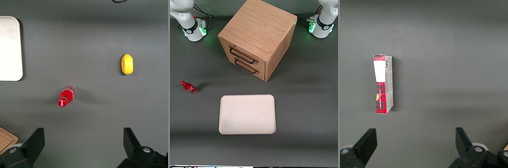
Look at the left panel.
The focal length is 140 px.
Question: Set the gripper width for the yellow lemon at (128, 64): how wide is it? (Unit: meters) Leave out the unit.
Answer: 0.052

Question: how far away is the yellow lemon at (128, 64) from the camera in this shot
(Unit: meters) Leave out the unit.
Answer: 0.546

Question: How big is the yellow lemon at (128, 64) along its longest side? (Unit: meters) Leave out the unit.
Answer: 0.088

